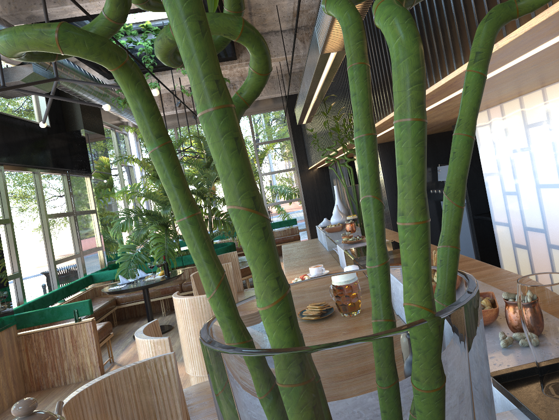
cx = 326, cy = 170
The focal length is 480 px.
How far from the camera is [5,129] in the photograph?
632cm

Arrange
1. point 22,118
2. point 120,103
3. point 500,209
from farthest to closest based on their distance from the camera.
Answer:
point 120,103, point 22,118, point 500,209

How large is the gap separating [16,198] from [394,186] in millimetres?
5131

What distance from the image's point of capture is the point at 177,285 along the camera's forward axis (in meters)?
7.73

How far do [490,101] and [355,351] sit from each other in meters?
3.74

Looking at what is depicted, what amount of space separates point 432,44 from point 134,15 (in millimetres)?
7395

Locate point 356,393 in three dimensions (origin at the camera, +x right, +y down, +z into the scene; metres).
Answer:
(0.02, 0.12, 0.26)

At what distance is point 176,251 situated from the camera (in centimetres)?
877

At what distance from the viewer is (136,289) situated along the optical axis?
632 cm

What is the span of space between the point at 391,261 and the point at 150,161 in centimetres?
718

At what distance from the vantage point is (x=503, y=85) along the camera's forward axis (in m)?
2.92

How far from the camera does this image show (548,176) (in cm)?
356

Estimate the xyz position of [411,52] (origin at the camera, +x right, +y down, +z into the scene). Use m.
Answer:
(0.05, -0.06, 0.27)

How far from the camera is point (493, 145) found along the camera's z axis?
436cm

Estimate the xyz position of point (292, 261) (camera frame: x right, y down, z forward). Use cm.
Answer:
(-28, 75, 405)

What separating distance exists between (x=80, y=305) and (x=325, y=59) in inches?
170

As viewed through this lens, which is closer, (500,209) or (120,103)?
(500,209)

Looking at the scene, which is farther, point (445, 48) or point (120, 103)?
point (120, 103)

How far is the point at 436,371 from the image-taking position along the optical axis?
27cm

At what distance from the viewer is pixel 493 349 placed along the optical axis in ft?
3.71

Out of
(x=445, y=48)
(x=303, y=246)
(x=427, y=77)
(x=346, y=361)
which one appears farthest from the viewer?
(x=303, y=246)

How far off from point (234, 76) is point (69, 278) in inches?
223

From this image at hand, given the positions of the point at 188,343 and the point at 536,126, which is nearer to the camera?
the point at 188,343
